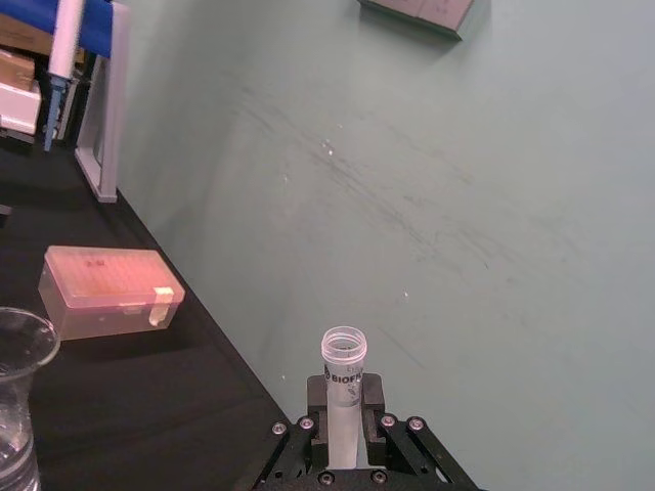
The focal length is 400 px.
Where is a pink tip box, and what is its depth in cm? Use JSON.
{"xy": [107, 292], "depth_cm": 38.4}
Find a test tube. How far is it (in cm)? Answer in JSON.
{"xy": [345, 373], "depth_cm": 14.6}
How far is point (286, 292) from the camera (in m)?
0.920
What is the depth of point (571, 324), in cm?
57.9
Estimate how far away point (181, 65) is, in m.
1.167
